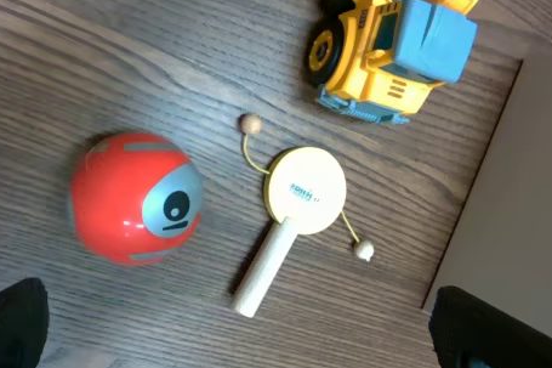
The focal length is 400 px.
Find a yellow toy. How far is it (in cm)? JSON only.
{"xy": [390, 47], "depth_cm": 17.6}
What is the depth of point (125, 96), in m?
0.20
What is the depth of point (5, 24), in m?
0.18
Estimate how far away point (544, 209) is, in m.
0.23
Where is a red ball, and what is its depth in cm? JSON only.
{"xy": [136, 187], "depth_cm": 15.3}
